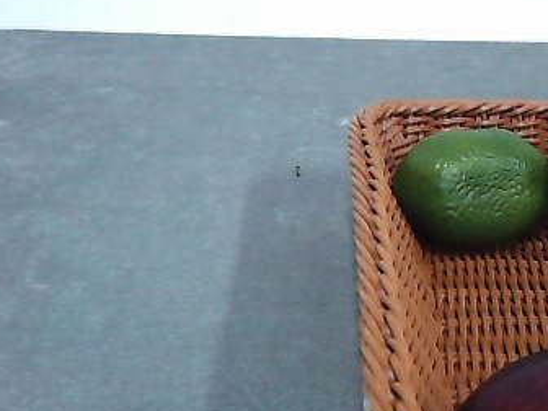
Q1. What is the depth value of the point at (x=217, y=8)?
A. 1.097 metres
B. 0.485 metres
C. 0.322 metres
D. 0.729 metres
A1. D

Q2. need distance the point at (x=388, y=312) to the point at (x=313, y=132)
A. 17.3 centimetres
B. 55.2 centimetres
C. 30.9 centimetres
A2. C

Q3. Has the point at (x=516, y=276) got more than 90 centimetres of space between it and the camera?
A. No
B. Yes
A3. A

